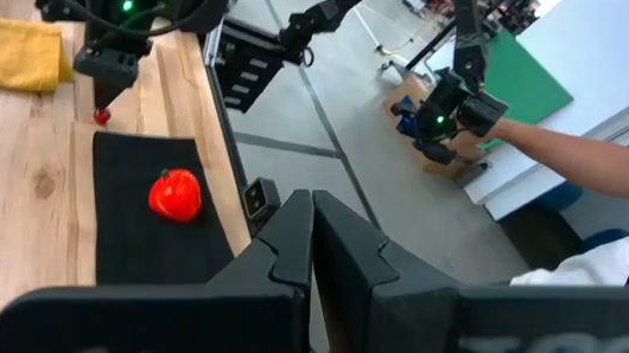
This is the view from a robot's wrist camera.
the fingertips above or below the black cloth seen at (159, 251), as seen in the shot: above
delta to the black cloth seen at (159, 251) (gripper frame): left: 150 mm, down: 208 mm and forward: 269 mm
